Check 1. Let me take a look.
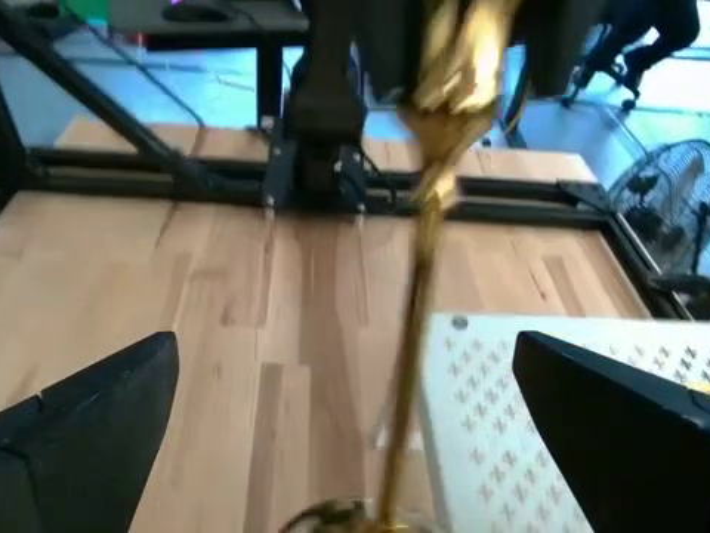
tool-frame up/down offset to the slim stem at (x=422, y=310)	1 centimetre up.
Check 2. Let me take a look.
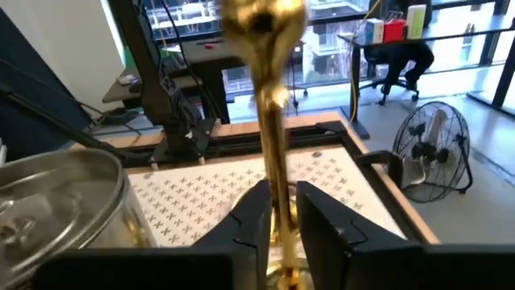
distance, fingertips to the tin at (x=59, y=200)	8 centimetres.
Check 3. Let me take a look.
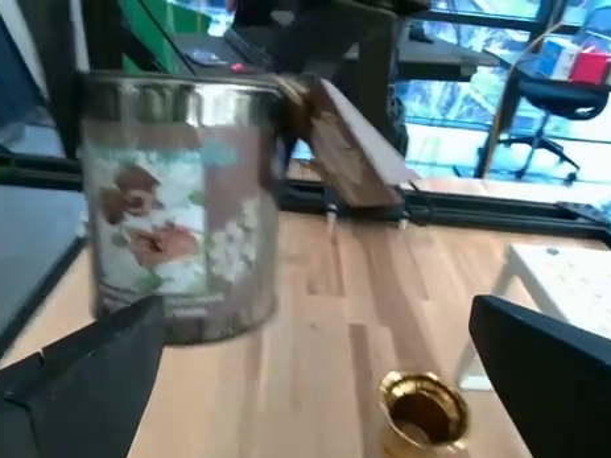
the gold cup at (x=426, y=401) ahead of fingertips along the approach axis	3 centimetres.
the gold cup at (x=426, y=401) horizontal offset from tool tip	4 centimetres right.
